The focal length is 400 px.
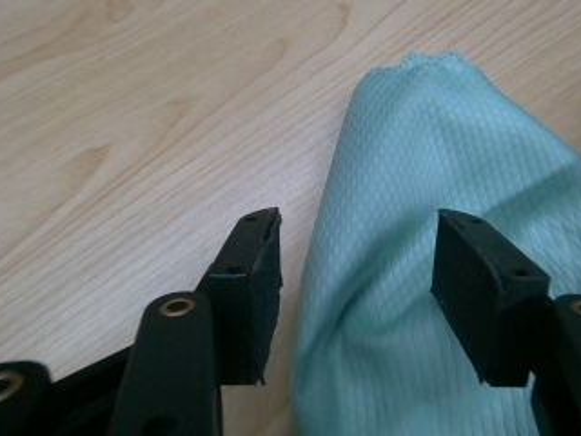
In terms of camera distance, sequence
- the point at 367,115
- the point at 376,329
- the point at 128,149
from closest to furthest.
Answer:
the point at 376,329, the point at 367,115, the point at 128,149

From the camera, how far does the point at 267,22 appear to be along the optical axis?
17.0 centimetres

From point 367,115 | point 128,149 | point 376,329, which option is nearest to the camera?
point 376,329

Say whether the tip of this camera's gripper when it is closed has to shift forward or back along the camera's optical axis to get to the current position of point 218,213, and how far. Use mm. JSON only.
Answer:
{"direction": "forward", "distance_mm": 28}

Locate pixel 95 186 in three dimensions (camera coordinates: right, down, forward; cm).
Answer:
(-6.9, -1.1, 14.5)

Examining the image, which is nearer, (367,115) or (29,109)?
(367,115)

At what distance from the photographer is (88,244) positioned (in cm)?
13.8

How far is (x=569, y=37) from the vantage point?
163 millimetres

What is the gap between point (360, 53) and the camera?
0.534ft

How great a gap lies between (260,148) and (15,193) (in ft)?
0.287

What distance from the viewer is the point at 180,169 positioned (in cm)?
14.7

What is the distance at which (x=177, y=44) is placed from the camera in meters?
0.167

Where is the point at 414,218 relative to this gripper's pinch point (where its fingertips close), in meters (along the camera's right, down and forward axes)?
(0.018, -0.007, 0.000)

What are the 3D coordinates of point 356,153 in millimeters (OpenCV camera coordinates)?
(20, -19, 116)

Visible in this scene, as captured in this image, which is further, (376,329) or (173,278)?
(173,278)

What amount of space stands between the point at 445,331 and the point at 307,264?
0.040 meters

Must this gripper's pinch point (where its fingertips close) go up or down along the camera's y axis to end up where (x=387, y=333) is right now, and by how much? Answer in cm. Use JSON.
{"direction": "down", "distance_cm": 2.2}

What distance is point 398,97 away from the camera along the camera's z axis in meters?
0.123

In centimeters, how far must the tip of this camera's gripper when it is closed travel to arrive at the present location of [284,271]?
3.0

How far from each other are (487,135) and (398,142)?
0.097 ft

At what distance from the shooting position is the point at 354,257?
103 millimetres

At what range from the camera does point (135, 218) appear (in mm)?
140

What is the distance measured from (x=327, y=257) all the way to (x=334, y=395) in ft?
0.112

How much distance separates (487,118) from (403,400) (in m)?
0.089

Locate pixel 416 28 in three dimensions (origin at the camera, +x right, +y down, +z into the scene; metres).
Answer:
(0.055, -0.082, 0.167)

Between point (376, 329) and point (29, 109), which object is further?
point (29, 109)

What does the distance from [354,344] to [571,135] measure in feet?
0.401
